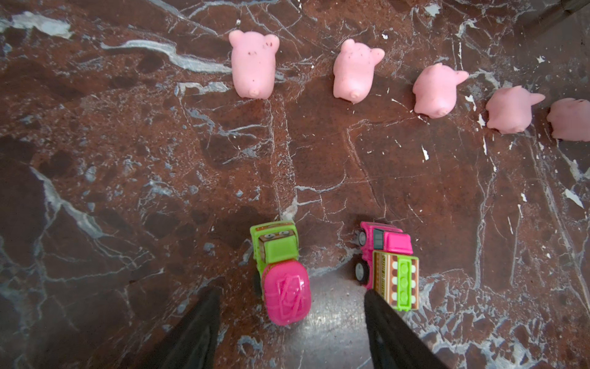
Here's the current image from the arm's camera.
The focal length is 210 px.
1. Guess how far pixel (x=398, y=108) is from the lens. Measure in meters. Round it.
roughly 0.19 m
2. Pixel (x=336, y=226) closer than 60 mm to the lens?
nope
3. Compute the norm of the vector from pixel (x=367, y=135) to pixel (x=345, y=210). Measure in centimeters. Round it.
roughly 6 cm
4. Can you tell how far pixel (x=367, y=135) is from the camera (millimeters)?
roughly 178 mm
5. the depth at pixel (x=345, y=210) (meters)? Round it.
roughly 0.16 m
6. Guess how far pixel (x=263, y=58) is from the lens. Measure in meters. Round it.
roughly 0.14 m
